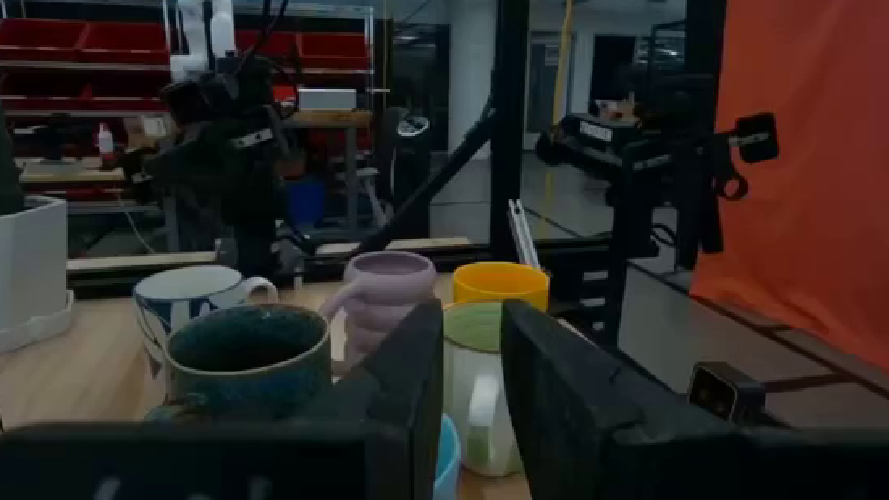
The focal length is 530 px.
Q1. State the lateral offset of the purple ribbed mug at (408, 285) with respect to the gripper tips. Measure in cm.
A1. left by 3.2cm

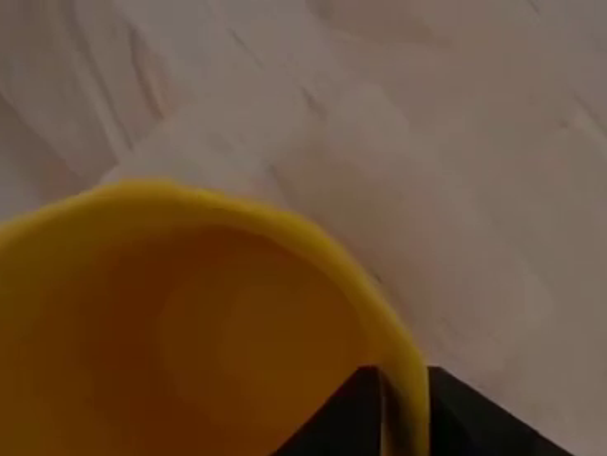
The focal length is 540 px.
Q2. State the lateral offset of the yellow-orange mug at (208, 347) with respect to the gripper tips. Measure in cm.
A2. left by 5.4cm

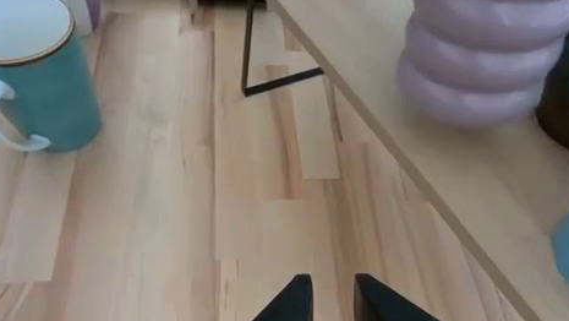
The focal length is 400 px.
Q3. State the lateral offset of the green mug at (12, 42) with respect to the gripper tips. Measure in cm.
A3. left by 23.5cm

